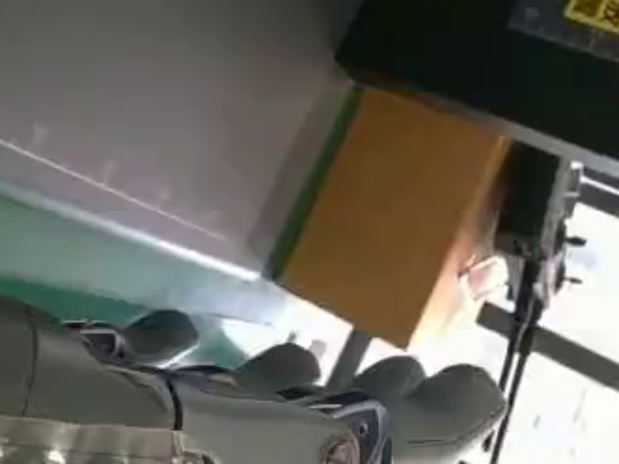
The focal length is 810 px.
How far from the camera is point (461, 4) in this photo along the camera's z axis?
482 millimetres

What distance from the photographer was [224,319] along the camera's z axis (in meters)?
0.63

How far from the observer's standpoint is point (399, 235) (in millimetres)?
629

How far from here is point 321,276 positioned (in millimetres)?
656

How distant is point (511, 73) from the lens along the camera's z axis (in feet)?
1.52

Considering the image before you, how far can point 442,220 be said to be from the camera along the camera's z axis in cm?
61.6

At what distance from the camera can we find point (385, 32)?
1.625 feet

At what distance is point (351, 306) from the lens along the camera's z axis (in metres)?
0.65

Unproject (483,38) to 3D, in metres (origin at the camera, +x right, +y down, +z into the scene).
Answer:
(0.103, -0.116, 0.473)

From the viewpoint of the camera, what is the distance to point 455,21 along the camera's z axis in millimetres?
481
